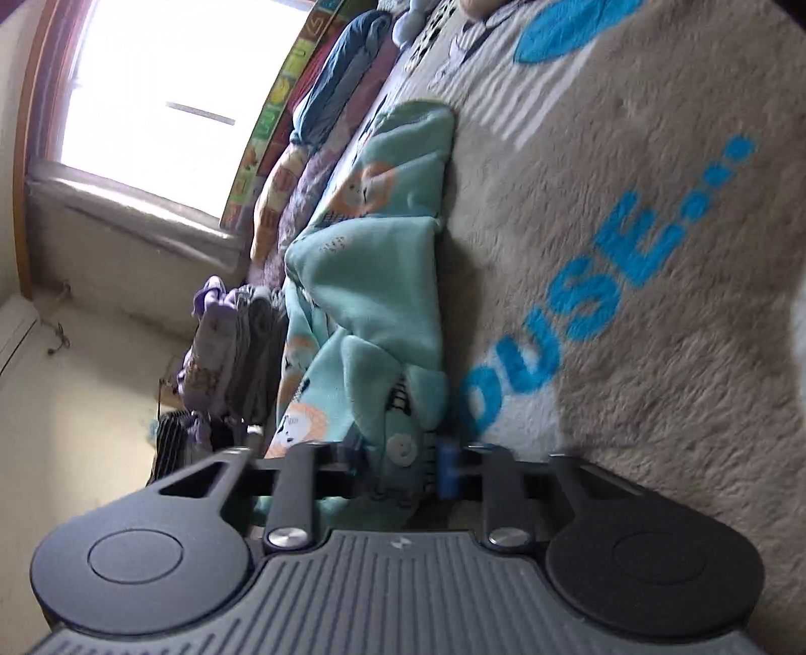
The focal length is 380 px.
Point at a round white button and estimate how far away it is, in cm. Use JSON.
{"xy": [401, 449], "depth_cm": 12.4}
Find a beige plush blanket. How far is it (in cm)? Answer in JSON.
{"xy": [622, 251], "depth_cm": 9.9}
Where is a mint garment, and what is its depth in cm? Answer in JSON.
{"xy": [365, 378], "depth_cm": 13.3}
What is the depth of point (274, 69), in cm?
136.3
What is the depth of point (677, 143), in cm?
8.1
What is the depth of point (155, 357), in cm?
203.9
